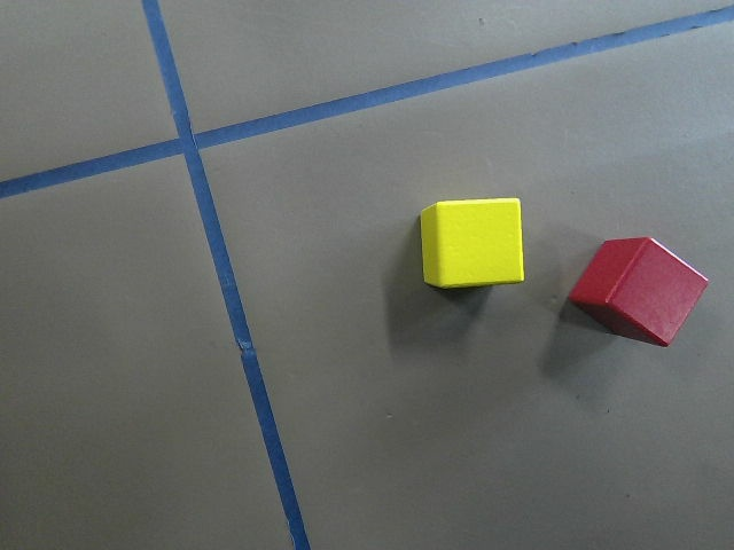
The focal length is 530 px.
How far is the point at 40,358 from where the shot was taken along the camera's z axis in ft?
1.083

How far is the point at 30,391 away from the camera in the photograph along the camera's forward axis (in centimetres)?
33.0

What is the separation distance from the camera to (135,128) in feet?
1.098

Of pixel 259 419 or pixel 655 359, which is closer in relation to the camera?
pixel 259 419

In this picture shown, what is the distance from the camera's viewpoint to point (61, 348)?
1.087 feet

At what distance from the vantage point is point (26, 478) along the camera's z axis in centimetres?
33.0

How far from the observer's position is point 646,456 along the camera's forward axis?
0.368m

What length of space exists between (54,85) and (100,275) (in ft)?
0.398

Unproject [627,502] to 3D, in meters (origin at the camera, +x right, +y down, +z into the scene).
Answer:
(0.180, 0.155, 0.367)

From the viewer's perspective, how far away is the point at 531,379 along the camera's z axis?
360 mm

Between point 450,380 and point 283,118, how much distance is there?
0.667ft

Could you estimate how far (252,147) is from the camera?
13.46 inches

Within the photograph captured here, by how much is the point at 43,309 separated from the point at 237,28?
215 millimetres

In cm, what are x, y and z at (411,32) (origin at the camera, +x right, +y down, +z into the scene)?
(2.9, -16.2, 35.1)

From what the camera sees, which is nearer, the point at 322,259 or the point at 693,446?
the point at 322,259

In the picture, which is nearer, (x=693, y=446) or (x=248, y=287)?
(x=248, y=287)

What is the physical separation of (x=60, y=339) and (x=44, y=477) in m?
0.087

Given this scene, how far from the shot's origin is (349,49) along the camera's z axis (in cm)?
34.7

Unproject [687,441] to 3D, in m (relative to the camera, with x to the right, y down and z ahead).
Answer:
(0.223, 0.114, 0.371)

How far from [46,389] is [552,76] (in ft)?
1.264

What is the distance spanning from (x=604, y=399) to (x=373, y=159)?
22.6 cm
